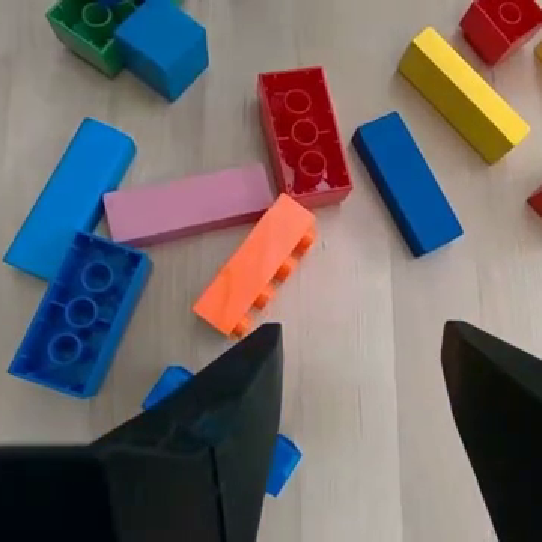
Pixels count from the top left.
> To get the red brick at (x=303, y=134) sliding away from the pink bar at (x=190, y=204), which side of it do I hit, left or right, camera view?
left
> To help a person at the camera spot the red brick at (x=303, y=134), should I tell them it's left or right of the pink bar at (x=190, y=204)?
right
